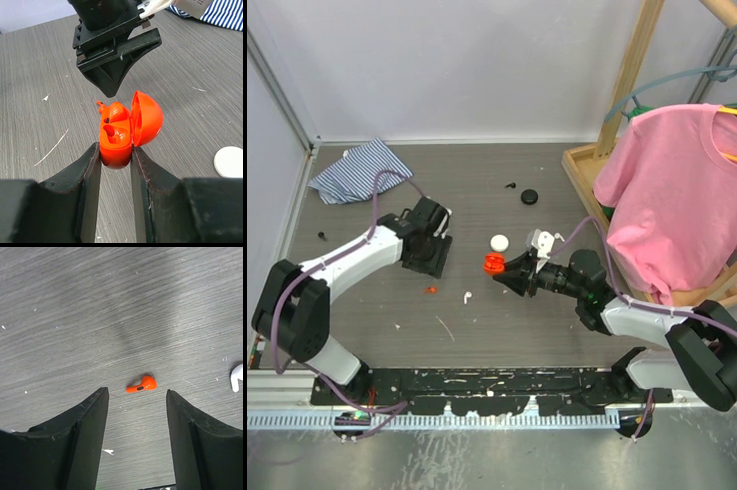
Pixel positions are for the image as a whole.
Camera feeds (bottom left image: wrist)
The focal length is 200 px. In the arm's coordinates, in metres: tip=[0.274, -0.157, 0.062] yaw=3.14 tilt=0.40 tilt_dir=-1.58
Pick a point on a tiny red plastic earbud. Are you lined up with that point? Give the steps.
Tiny red plastic earbud: pixel (143, 384)
Spot straight below the gripper: (137, 363)
Error right in the picture ≈ 0.006 m
Error up in the picture ≈ -0.019 m
Picture right, in the arm's axes = (cos(yaw), sin(yaw)) = (cos(3.14), sin(3.14)) = (-1.000, 0.002)
Picture up, in the arm's axes = (-sin(yaw), cos(yaw)) = (-0.002, -1.000)
Move = error right × picture right + error up × picture up = 0.006 × (-1.000, 0.002) + (-0.019) × (-0.002, -1.000) = (-0.006, 0.019) m
Goal = tip + move = (0.274, -0.157) + (-0.006, 0.019) = (0.268, -0.138) m
Distance to move = √((-0.006)² + 0.019²) = 0.01992 m
Lined up (within 0.02 m)? 0.01992 < 0.02, so yes
